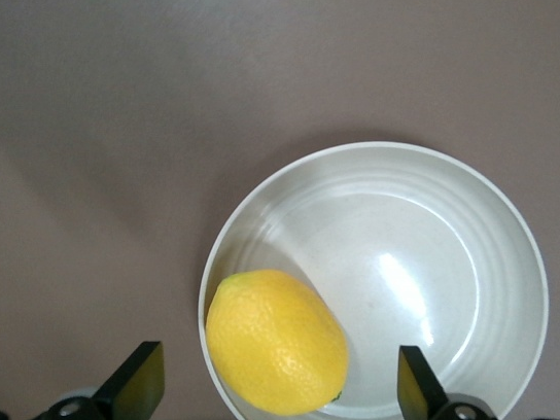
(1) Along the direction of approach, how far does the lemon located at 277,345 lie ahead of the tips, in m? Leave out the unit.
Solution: 0.02
